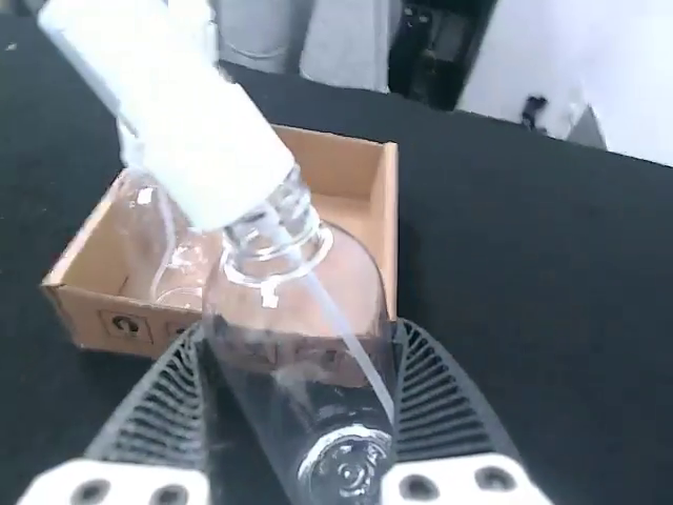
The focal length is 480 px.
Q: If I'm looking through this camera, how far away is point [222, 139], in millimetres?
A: About 74 millimetres.
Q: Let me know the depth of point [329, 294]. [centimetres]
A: Around 9.8 centimetres.
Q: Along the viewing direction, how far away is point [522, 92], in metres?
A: That's 1.165 metres.
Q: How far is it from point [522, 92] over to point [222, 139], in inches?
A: Approximately 49.0 inches.
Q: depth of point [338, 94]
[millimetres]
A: 420 millimetres, roughly.
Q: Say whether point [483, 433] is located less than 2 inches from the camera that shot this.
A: No.
